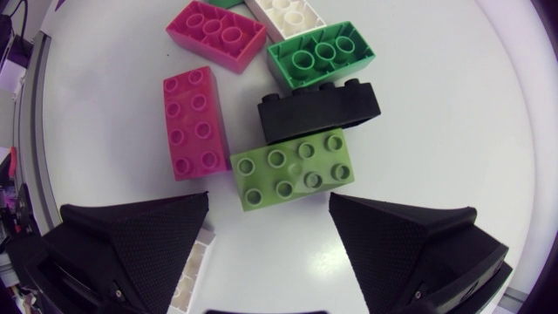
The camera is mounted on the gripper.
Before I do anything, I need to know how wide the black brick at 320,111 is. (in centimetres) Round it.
2 cm.
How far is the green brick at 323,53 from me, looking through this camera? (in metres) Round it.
0.11 m.
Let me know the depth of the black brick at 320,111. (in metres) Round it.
0.09 m.
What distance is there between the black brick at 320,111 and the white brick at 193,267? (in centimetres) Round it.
11 cm.
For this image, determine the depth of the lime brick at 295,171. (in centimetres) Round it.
10 cm.
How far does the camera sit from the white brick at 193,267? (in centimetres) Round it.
9 cm.
